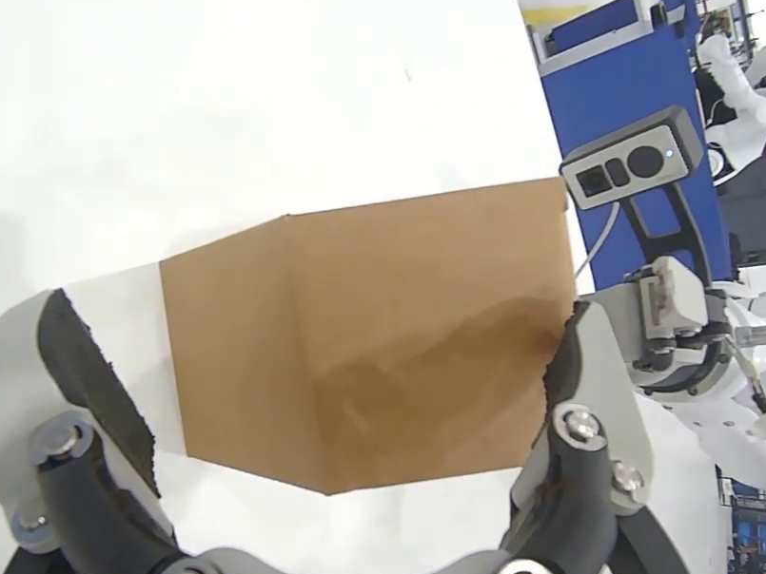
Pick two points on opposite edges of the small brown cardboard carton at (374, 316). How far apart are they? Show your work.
Real size: about 7.4 cm
Endpoints: (359, 207), (399, 483)
Size in pixels = sqrt((399 - 359)^2 + (483 - 207)^2) = 279 px
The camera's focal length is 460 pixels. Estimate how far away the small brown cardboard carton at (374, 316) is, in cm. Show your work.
Distance from the camera = focal length * real size / size in pixels = 460 * 7.4 / 279 = 12.2 cm
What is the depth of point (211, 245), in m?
0.146
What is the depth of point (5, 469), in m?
0.072
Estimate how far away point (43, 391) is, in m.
0.075
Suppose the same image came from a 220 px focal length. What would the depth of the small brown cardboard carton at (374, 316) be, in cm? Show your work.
Distance from the camera = focal length * real size / size in pixels = 220 * 7.4 / 279 = 5.8 cm
